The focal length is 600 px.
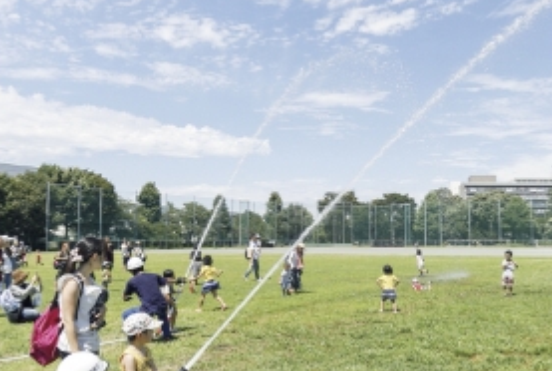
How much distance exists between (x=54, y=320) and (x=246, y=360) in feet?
17.2

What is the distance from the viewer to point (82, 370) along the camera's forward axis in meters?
5.80

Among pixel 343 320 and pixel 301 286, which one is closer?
pixel 343 320

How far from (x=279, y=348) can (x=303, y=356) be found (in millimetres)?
1200

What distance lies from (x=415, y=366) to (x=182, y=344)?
20.2 feet

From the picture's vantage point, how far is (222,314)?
66.4 feet

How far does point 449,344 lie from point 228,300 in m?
13.2

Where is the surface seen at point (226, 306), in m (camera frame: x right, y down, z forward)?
(-1.67, 4.42, 22.09)

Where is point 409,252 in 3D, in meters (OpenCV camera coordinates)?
(16.74, 8.45, 72.28)

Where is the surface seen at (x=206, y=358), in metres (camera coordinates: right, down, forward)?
(-1.43, 3.76, 13.24)

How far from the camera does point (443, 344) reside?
1322 cm

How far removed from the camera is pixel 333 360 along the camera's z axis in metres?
12.2

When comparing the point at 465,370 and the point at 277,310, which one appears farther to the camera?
the point at 277,310

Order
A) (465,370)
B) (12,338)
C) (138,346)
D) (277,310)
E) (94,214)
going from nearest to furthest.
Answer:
(138,346), (465,370), (12,338), (277,310), (94,214)

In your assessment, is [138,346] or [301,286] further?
[301,286]

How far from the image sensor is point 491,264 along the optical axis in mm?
45095

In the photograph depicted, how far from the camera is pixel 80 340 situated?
8222mm

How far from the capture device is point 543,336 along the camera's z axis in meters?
13.6

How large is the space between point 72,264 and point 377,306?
13977 millimetres

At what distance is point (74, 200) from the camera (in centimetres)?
7627

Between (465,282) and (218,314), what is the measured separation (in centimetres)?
1489

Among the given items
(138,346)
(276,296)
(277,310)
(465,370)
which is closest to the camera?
(138,346)

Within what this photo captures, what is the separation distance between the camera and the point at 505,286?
22940 mm
